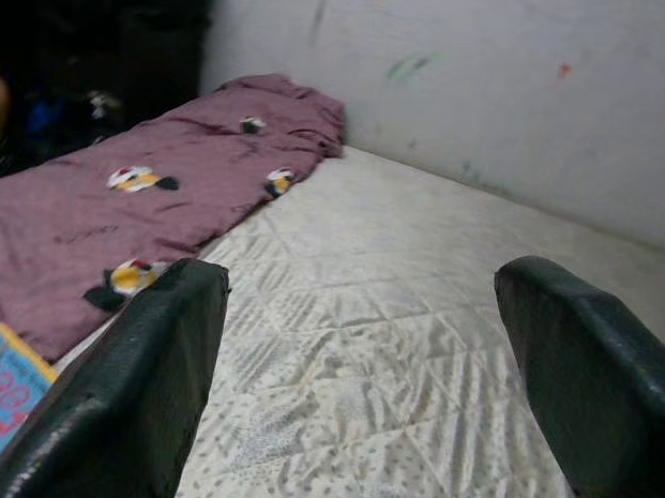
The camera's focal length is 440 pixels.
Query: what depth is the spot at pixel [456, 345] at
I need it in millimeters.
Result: 703 millimeters.
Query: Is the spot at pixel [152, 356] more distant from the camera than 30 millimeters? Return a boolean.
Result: True
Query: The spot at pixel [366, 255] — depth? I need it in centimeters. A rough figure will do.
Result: Around 87 centimeters.
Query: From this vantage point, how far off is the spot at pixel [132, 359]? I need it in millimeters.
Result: 62 millimeters from the camera.
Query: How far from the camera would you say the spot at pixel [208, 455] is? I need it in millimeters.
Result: It's about 465 millimeters away.
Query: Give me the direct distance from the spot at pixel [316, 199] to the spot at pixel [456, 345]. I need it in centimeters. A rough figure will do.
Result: It's about 49 centimeters.
